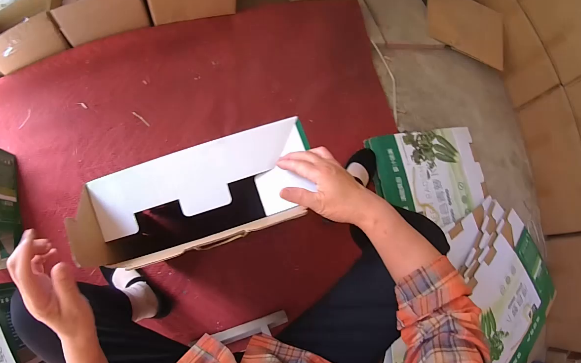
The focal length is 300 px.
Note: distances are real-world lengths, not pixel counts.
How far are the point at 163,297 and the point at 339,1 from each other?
1.04 m

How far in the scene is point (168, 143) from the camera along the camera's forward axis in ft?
2.55

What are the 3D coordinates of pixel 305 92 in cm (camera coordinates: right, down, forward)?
(4.8, -26.2, 87.1)

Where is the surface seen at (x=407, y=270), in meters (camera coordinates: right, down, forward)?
(0.150, 0.109, 0.348)

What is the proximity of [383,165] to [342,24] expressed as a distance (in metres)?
0.47

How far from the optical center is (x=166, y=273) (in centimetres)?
70.4

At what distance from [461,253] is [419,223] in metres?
0.49

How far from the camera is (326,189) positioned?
37.7cm

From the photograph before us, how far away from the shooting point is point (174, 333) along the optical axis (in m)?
0.67

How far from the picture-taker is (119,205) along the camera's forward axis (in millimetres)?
397

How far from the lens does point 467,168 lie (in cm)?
93.4

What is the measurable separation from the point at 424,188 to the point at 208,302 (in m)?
0.70

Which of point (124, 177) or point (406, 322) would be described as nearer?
point (406, 322)

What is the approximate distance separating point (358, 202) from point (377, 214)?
0.03m

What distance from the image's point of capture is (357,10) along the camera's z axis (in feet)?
2.91

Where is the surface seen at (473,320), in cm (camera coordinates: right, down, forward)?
(22.6, 16.2, 28.5)

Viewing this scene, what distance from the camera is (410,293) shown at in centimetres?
34.3

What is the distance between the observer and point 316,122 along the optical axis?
0.88 meters

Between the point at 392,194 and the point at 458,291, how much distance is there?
544 mm
